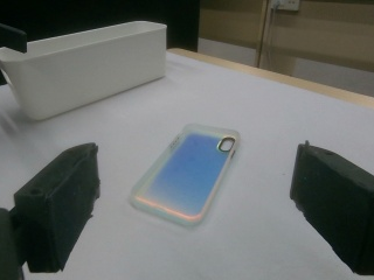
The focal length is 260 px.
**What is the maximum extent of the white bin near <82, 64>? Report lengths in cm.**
26.4

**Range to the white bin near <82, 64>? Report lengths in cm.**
38.3

